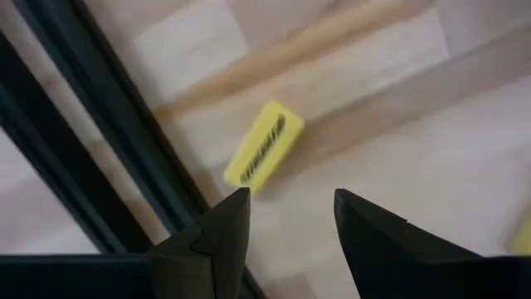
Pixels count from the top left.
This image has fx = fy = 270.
The axial distance from the jaws to the thin yellow eraser at (277, 128) is 4.1 cm.
To center the thin yellow eraser at (277, 128) on the tool axis, the gripper moves 0.5 cm to the left and 1.9 cm up.
